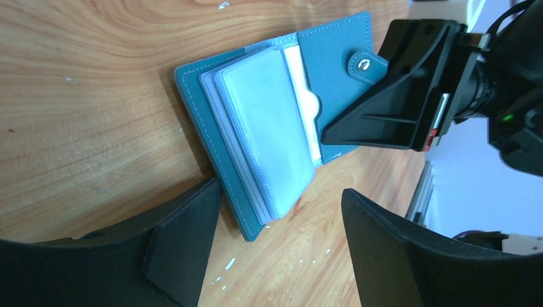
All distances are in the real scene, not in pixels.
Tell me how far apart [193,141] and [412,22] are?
0.641ft

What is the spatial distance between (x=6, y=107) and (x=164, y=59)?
0.205 ft

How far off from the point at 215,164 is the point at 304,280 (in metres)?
0.139

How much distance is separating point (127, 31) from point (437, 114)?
0.217 m

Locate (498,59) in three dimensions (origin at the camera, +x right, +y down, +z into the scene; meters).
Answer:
(0.192, -0.084, 0.237)

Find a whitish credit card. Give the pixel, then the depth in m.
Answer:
[311, 118], 0.207 m

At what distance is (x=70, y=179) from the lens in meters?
0.101

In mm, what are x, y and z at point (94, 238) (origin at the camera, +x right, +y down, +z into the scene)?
(-49, 22, 74)

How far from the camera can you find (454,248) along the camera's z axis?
0.068m

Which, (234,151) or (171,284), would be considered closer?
(171,284)

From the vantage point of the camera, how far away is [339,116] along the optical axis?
0.214 m

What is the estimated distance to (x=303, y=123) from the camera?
0.203 meters

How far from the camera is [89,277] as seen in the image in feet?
0.186

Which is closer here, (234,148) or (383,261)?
(383,261)

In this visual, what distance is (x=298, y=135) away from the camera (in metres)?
0.183

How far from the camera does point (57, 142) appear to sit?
0.098 meters

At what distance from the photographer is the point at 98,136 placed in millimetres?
108

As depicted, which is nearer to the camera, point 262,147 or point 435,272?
point 435,272
